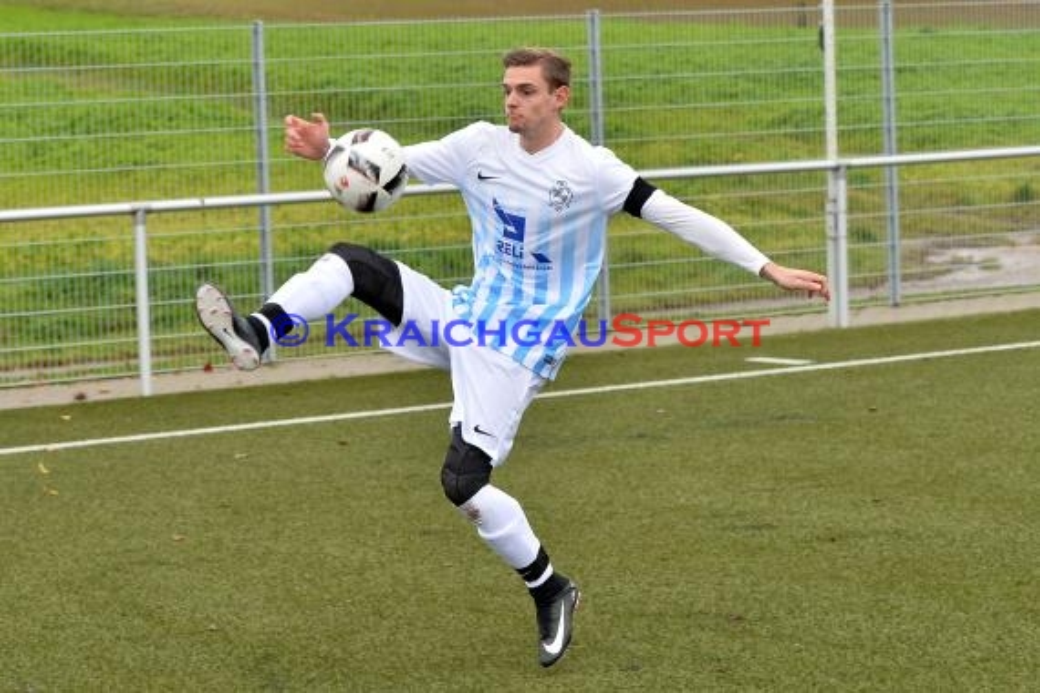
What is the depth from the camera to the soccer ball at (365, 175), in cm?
1479.7
